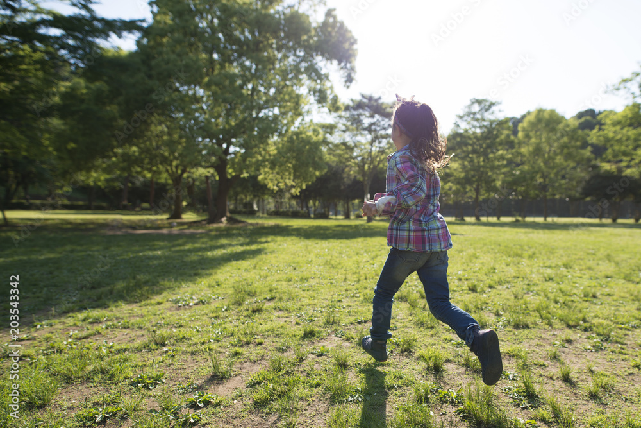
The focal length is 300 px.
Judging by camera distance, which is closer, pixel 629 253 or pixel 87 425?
pixel 87 425

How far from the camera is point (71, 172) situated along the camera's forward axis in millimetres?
19016

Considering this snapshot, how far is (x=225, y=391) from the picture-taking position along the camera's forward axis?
2529 millimetres

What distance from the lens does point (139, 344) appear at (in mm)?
3402

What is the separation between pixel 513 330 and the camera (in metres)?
3.77

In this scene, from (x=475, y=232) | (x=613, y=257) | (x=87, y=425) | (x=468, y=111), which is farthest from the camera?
(x=468, y=111)

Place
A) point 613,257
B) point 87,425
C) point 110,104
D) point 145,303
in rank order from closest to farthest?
1. point 87,425
2. point 145,303
3. point 613,257
4. point 110,104

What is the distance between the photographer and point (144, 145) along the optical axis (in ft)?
65.2

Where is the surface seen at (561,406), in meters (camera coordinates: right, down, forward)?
(1.83, 1.46, 2.29)

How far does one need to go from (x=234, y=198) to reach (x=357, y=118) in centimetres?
3106

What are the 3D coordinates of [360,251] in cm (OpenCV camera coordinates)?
(131, 122, 989)

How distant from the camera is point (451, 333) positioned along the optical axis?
361 centimetres

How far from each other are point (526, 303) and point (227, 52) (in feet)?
64.8

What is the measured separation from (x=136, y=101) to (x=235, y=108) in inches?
198

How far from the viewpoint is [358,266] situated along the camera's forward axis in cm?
732

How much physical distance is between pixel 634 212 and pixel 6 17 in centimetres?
8053

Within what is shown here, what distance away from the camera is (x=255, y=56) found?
712 inches

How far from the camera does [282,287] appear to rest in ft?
18.4

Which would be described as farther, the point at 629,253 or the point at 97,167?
the point at 97,167

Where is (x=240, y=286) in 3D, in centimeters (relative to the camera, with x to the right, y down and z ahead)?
(-147, 133, 555)

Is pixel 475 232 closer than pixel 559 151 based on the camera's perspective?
Yes

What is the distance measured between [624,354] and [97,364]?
5337 millimetres

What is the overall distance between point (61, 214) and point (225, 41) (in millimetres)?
30701
